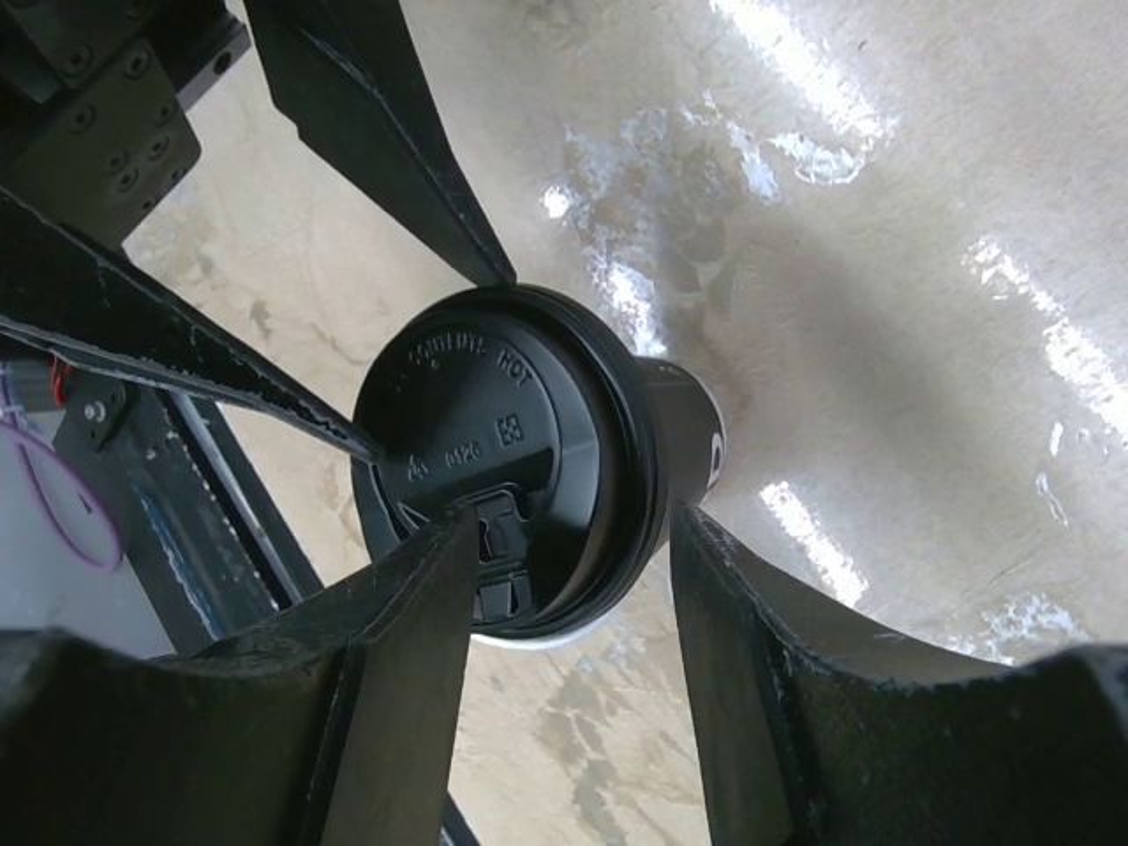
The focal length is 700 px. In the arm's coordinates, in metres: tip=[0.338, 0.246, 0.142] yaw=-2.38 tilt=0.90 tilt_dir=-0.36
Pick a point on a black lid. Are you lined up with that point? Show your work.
Black lid: at (503, 404)
Where the gripper would land if it went straight down: (574, 515)
Offset right in the picture ≈ -0.020 m
Offset up in the picture ≈ 0.023 m
Picture right, in the arm's axes = (cos(yaw), sin(yaw)) = (cos(-2.38), sin(-2.38)) = (-0.724, -0.690)
Picture up, in the arm's axes = (-sin(yaw), cos(yaw)) = (0.690, -0.724)
Move = offset right × picture right + offset up × picture up = -0.020 × (-0.724, -0.690) + 0.023 × (0.690, -0.724) = (0.030, -0.003) m
New position = tip + move = (0.338, 0.246) + (0.030, -0.003) = (0.368, 0.243) m
Distance to move = √(0.030² + (-0.003)²) = 0.030 m
Lined up (within 0.02 m)? 0.030 ≥ 0.02, so no
